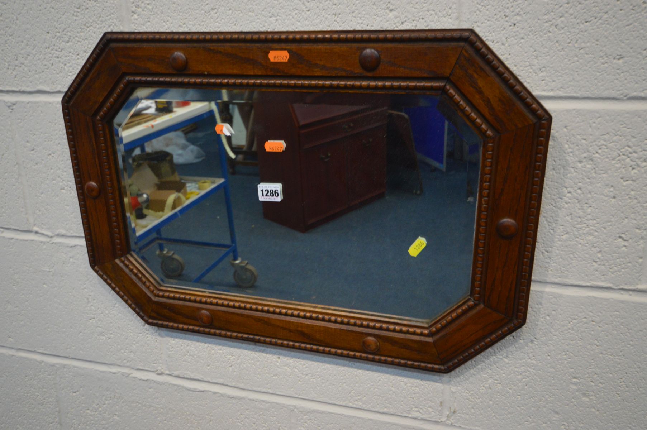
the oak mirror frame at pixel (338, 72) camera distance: 109.7 centimeters
